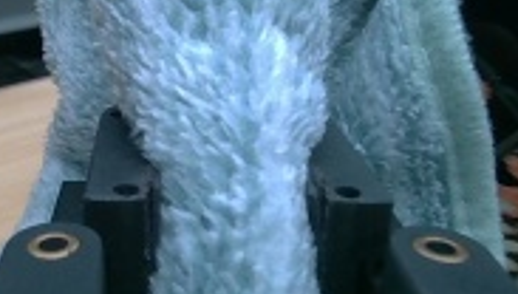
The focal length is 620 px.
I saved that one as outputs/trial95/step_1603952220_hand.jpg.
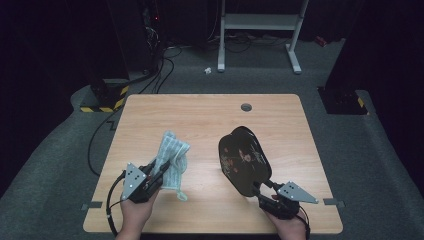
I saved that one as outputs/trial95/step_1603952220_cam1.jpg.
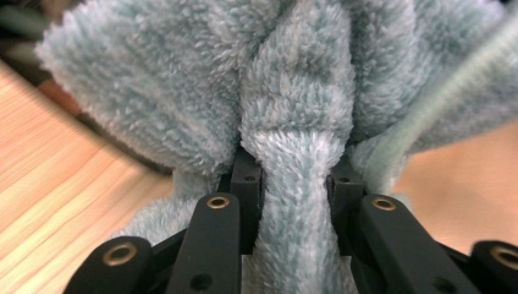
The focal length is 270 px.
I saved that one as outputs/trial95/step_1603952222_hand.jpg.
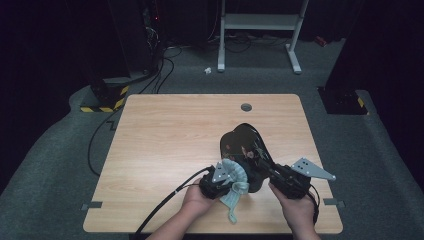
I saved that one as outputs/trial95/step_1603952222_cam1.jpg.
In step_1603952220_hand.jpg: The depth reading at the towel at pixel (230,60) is 8 cm.
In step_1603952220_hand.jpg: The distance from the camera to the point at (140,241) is 8 cm.
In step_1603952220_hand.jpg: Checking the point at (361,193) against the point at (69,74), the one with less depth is the point at (361,193).
